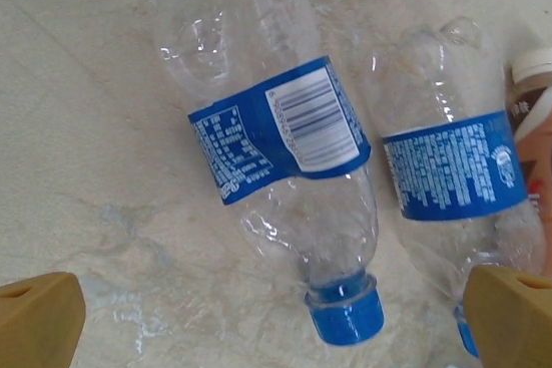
Trimming a strip off just one side edge, which side, right or left, would you crop to cut out the blue cap at (347, 314) but keep the brown bottle at (547, 108)? left
A list sorted from nearest to farthest from the camera puts the brown bottle at (547, 108) before the blue-capped bottle at (285, 145). Is that order correct or wrong? wrong
If the blue cap at (347, 314) rolls and bumps the brown bottle at (547, 108), does the brown bottle at (547, 108) get pushed right or left as the camera sees it? right
